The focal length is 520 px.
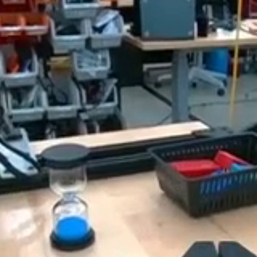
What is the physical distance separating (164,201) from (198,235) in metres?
0.088

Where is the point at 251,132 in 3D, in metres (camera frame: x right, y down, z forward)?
(0.165, 0.006, 0.689)

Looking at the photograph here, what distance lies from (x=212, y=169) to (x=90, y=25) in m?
1.660

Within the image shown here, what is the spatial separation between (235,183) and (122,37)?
1689mm

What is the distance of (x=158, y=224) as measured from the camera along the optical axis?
1.846 feet

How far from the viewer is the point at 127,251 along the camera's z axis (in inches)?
20.12

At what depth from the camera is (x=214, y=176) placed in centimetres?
56.1

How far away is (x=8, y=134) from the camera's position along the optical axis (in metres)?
0.720

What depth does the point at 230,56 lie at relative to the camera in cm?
455.6

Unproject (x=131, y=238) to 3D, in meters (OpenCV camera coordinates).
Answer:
(0.003, 0.115, 0.535)

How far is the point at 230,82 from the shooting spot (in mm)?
4156

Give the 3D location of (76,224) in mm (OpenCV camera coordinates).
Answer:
(-52, 97, 525)

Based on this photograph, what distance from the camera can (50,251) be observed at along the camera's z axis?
51.8 cm

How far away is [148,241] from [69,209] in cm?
8.6

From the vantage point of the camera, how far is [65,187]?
512 mm

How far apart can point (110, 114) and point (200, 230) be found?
178.1cm

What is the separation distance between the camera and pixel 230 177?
0.568m
